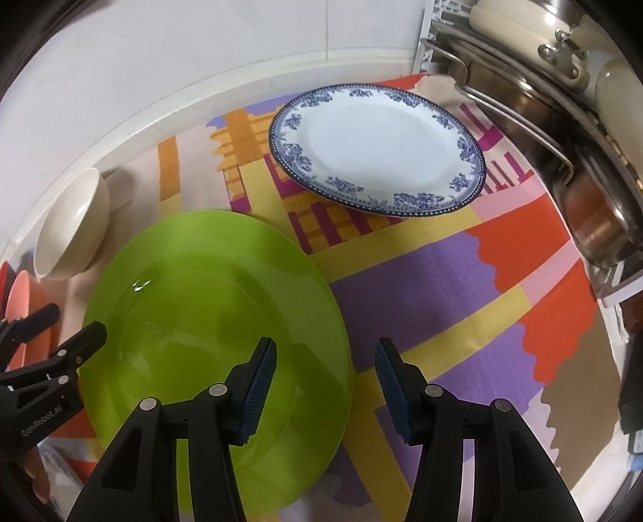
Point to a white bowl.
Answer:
[68, 232]

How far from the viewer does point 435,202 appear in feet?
0.548

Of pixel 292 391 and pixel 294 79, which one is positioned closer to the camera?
pixel 292 391

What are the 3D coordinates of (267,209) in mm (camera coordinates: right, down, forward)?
(-43, -51, 178)

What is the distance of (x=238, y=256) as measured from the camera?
15.0 centimetres

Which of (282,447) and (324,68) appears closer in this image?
(282,447)

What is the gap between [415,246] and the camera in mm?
165

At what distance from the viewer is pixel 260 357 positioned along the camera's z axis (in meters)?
0.096

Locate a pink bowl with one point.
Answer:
(19, 296)

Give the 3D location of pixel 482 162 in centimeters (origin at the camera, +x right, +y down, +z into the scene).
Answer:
(14.9, -10.8, 18.3)

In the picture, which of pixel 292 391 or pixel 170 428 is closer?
pixel 170 428

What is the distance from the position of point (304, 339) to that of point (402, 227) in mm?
105

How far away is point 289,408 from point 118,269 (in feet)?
0.535

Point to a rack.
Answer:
(426,29)

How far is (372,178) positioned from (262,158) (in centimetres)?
9.9

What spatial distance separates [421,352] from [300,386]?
0.074 metres

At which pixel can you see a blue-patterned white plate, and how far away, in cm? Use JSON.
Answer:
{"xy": [377, 148], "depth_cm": 20.0}

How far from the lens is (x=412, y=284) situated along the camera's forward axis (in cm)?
15.5

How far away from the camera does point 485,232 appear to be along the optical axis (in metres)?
0.170

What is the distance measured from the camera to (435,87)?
0.707 ft

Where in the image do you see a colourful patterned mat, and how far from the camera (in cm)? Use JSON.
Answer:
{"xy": [421, 273], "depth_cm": 15.7}

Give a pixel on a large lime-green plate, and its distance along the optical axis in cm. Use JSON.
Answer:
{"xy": [209, 289], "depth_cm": 15.1}

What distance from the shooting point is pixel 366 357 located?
0.454 ft
